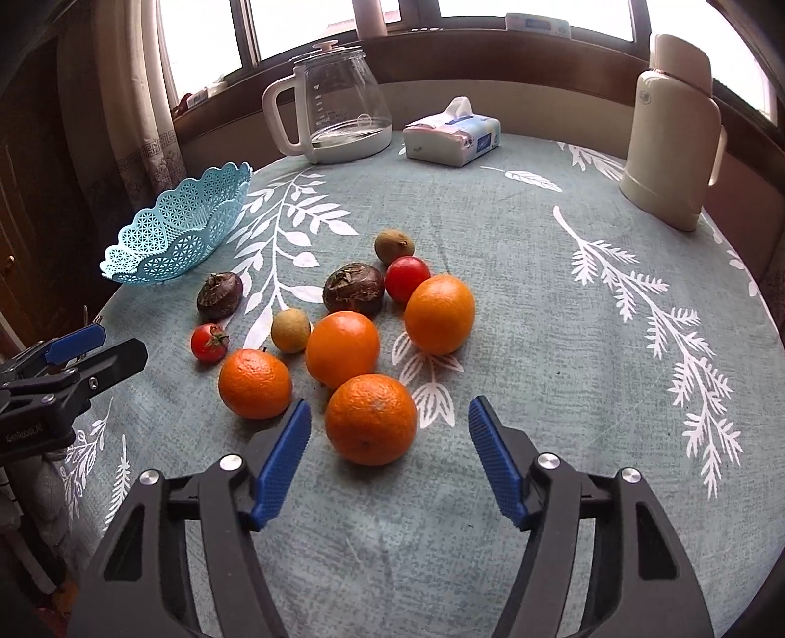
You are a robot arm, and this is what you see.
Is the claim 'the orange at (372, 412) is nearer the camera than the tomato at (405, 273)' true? Yes
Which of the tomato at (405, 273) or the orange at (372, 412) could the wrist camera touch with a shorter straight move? The orange
